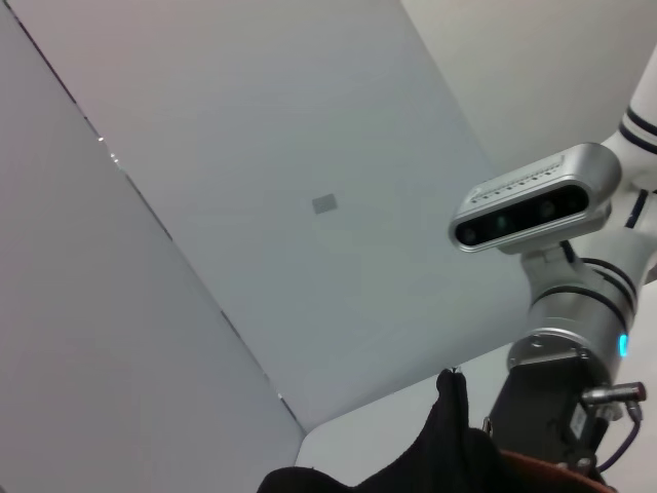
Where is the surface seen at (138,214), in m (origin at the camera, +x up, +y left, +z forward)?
(0.045, 0.233, 0.797)

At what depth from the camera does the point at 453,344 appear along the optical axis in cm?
83.8

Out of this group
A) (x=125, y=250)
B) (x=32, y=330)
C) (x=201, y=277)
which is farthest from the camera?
(x=201, y=277)

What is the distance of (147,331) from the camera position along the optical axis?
27.62 inches

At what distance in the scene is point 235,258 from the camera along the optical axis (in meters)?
0.835

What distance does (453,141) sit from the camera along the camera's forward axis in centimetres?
76.5

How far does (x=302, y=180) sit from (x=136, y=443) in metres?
0.368

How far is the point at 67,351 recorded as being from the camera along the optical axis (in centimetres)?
58.4

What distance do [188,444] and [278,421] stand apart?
0.674ft

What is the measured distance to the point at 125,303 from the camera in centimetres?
69.1

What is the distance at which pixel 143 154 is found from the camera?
80.5 centimetres

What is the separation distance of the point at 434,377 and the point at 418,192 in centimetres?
24.3

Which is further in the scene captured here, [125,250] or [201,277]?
[201,277]

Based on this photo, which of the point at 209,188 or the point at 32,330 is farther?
the point at 209,188

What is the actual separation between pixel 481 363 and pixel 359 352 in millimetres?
165

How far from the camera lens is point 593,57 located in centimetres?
71.5

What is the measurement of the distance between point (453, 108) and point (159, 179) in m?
0.380

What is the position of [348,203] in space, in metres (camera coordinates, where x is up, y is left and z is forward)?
(0.059, -0.035, 0.799)

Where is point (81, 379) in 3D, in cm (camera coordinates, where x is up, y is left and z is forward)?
(-12.0, 22.2, 58.4)

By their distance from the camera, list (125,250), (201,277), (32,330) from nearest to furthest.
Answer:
(32,330) → (125,250) → (201,277)

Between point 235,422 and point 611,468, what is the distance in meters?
0.427

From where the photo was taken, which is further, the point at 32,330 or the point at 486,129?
the point at 486,129

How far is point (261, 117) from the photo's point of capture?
77.8cm
